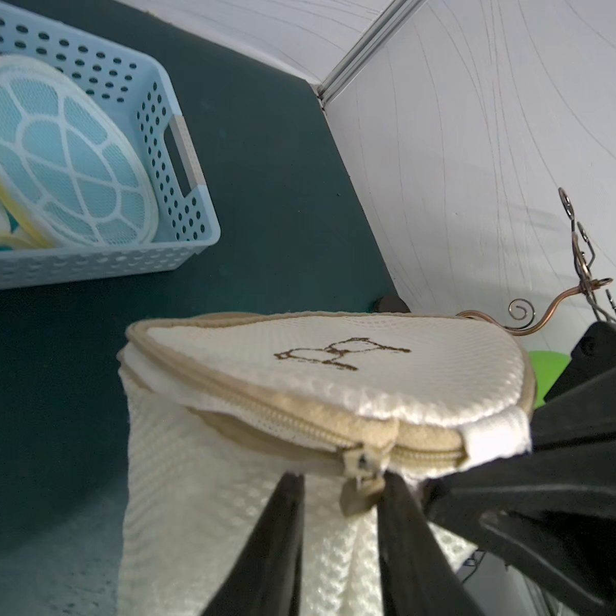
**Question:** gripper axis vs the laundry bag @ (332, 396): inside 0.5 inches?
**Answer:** No.

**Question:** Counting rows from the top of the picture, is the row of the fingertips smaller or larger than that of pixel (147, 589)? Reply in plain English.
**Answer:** The row number is smaller for the fingertips.

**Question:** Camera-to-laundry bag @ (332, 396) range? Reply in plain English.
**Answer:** The distance from the camera to the laundry bag @ (332, 396) is 3.3 inches.

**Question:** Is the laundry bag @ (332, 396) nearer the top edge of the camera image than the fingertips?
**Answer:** Yes.

